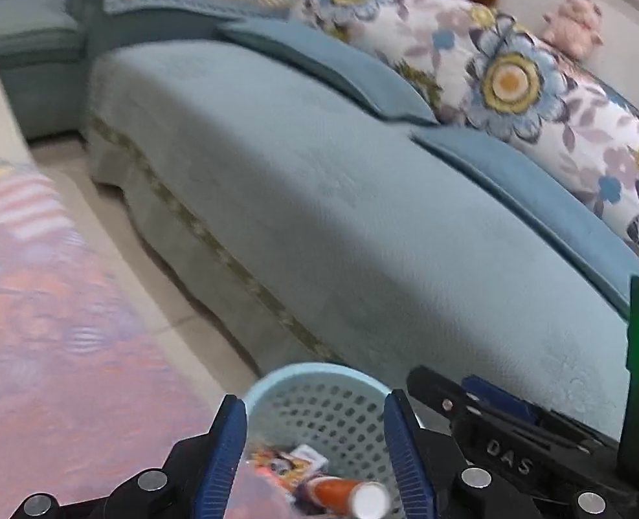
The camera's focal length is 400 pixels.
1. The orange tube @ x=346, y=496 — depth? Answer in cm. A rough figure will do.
43 centimeters
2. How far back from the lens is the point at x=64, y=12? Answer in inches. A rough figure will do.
37 inches
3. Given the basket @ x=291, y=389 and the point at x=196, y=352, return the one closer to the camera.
The basket @ x=291, y=389
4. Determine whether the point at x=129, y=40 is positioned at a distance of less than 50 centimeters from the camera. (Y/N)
N
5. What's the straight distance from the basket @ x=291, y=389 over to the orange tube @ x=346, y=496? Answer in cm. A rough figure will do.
16 centimeters
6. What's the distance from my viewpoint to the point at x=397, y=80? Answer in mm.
921 millimeters
